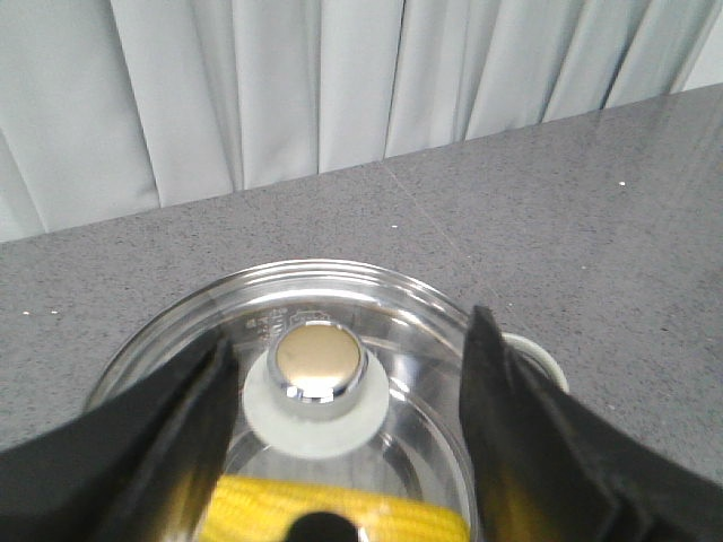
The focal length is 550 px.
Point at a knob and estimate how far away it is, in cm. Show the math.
Position in the image: (319, 364)
Opposite edges: (267, 444), (365, 346)
Apparent span = sqrt((365 - 267)^2 + (444 - 346)^2) = 139 px
Actual span ≈ 6.0 cm
Distance = focal length * actual span / apparent span = 550 * 6.0 / 139 = 23.7 cm
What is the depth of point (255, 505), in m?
0.294
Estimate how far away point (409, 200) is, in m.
0.658
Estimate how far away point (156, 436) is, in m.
0.079
